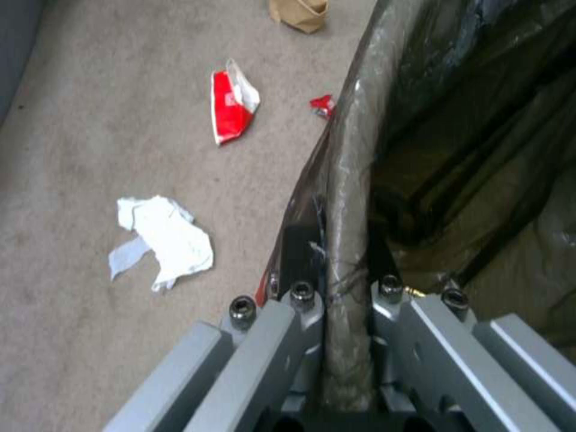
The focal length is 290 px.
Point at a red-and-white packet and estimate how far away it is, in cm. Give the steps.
Location: (234, 96)
Edge pixels: (211, 102), (259, 102)
Size in pixels = 259 - 211 = 48 px
Real size ~ 10.5 cm
Depth = focal length * real size / size in pixels = 290 * 10.5 / 48 = 63.4 cm
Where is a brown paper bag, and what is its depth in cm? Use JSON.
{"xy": [305, 18], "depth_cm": 70.5}
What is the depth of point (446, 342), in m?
0.078
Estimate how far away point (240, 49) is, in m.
0.735
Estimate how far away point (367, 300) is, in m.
0.105
